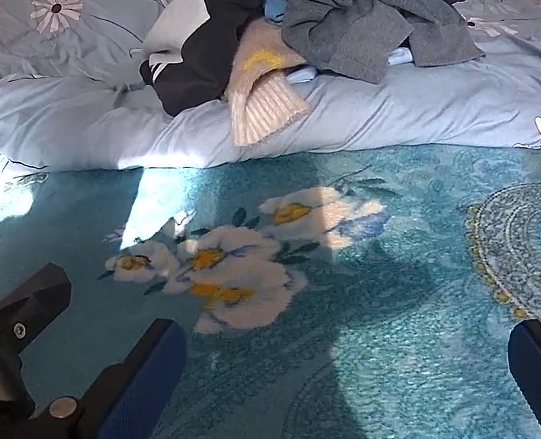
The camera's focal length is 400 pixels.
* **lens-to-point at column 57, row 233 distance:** 37 cm.
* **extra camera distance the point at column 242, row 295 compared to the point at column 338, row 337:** 4 cm.
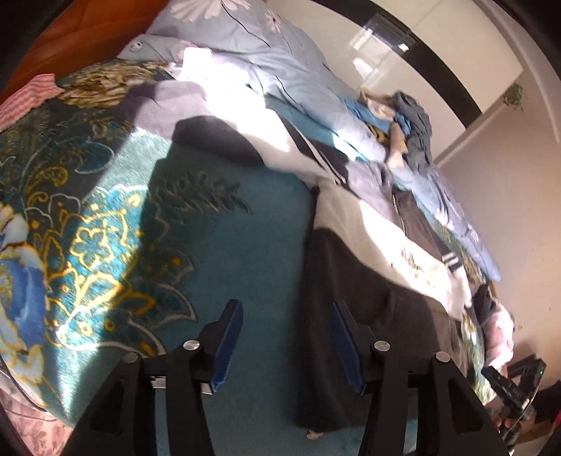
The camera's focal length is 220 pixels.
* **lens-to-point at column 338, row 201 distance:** 28 cm.
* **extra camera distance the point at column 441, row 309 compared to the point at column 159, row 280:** 14 cm.
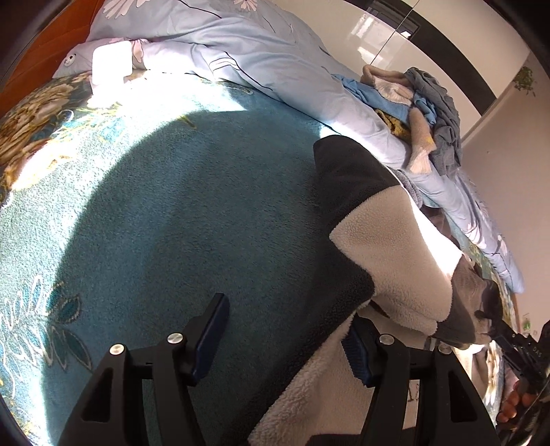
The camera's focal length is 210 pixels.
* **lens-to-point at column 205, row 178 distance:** 17 cm.
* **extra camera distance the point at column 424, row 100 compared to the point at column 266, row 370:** 19 cm.
